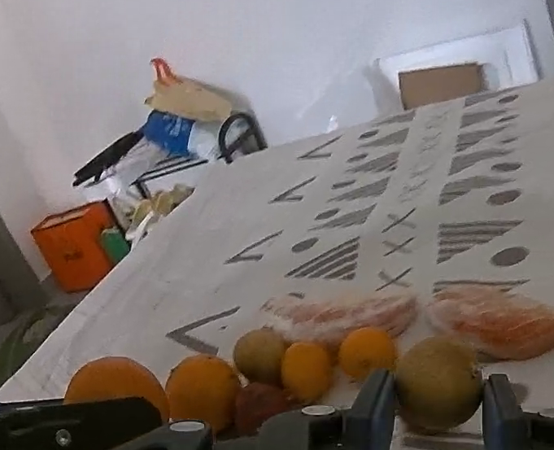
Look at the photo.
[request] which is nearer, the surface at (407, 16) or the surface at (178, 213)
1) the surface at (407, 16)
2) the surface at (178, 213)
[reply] 2) the surface at (178, 213)
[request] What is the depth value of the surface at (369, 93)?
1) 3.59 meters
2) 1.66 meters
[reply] 2) 1.66 meters
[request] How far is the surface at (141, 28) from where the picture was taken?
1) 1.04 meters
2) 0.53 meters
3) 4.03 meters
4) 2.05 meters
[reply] 4) 2.05 meters
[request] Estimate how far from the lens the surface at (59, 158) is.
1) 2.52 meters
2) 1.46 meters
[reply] 1) 2.52 meters
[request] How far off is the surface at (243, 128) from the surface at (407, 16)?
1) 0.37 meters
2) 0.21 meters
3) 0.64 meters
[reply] 3) 0.64 meters
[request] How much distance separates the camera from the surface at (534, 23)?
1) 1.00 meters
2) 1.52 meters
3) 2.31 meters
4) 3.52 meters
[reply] 2) 1.52 meters
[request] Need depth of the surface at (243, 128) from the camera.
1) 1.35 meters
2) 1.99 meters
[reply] 2) 1.99 meters
